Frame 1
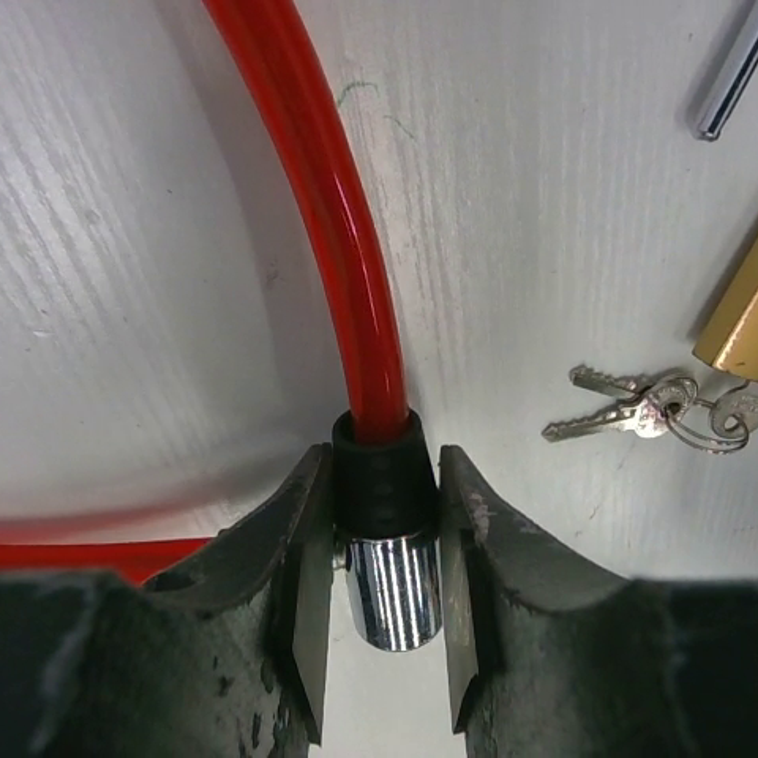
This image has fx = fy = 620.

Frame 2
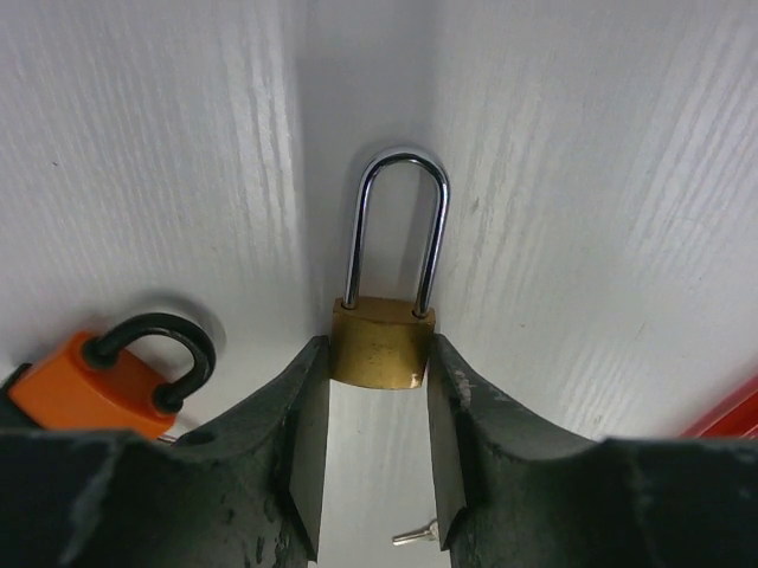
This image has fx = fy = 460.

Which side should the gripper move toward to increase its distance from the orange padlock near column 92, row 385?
right
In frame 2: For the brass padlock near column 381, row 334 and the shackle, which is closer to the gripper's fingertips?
the brass padlock
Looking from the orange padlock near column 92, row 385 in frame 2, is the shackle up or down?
up
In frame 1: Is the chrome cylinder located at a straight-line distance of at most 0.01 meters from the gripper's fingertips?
no
